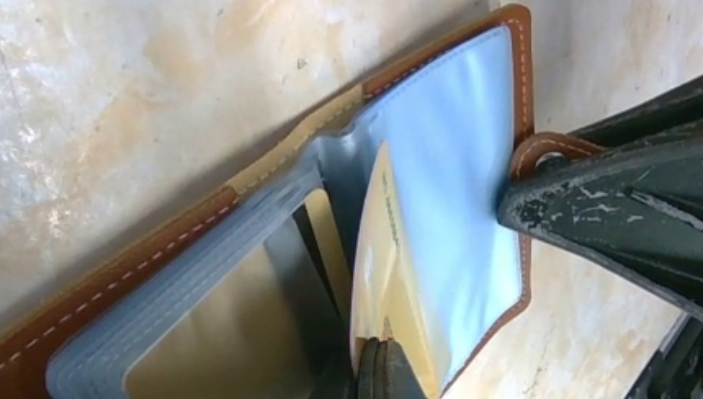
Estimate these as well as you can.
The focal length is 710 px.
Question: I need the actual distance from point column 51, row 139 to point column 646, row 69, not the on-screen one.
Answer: 0.261 m

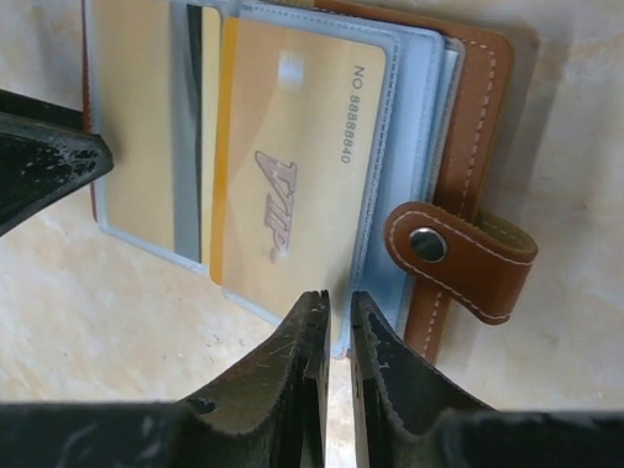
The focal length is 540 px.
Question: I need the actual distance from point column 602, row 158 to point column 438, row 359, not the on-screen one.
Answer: 0.079 m

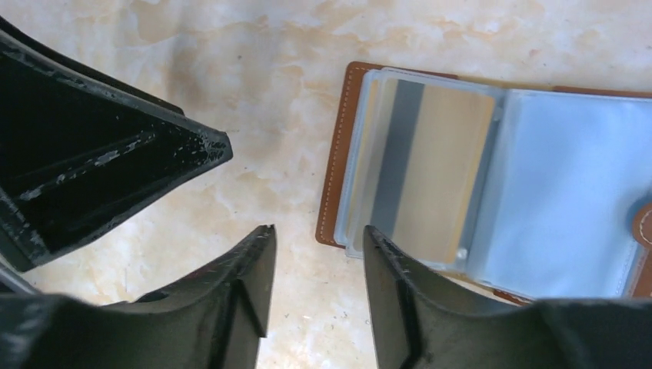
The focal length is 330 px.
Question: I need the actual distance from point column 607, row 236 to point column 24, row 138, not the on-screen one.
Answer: 0.220 m

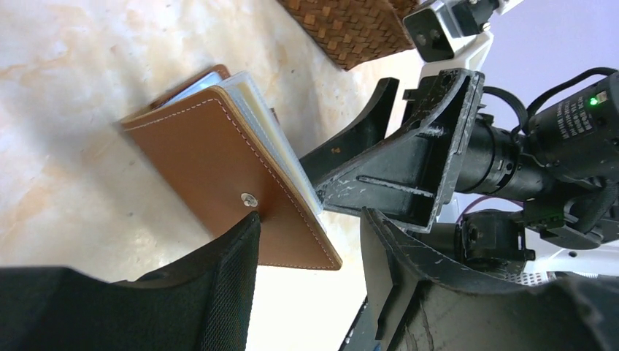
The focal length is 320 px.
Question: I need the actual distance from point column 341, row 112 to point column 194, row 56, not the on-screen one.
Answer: 0.180 m

